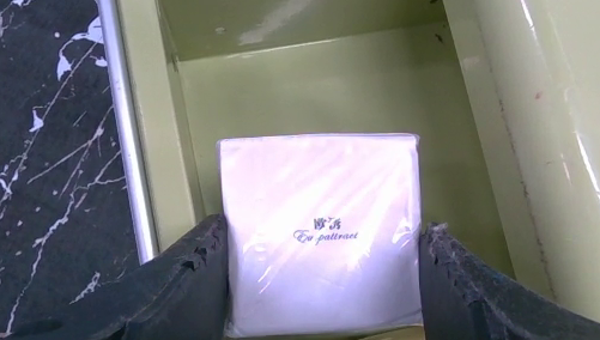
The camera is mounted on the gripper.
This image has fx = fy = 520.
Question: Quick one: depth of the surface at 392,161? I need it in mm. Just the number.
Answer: 135

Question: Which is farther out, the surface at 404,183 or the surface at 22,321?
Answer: surface at 22,321

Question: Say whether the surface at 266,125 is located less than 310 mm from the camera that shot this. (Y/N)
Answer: Y

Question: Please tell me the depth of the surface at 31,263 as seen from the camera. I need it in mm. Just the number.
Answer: 264

